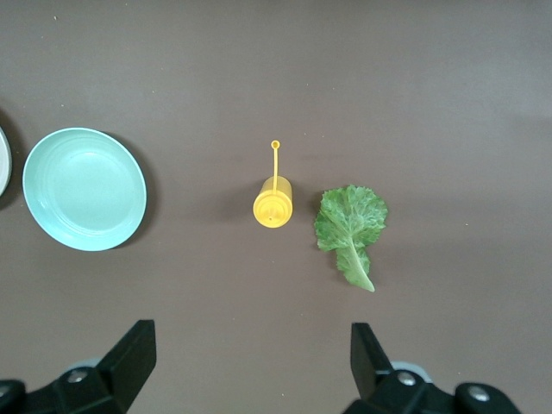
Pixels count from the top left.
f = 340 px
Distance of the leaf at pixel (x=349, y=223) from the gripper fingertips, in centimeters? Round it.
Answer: 39
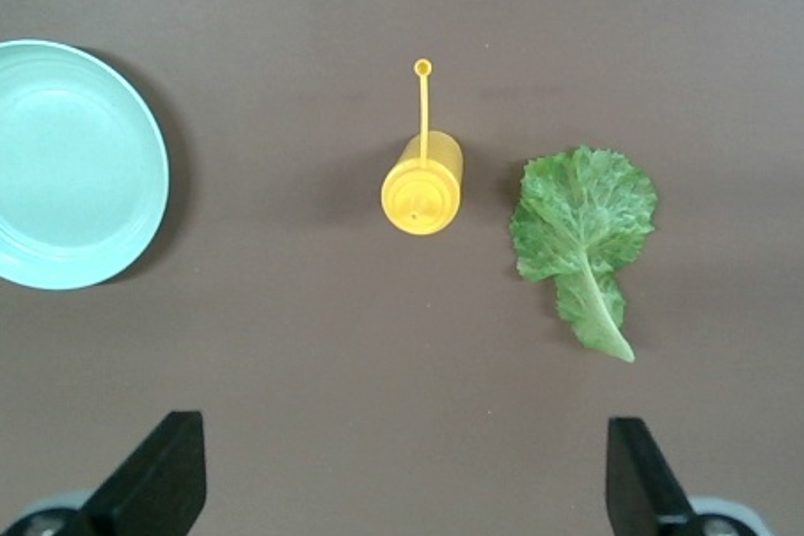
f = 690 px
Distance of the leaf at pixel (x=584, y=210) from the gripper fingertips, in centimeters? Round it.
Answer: 39
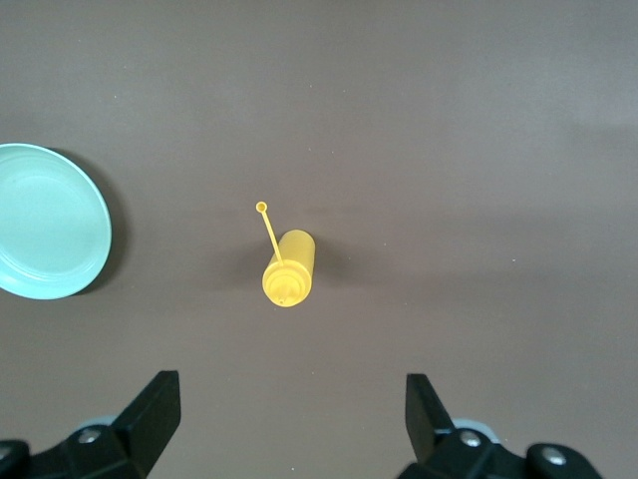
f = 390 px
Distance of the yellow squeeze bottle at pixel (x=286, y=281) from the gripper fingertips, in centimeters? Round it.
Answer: 20
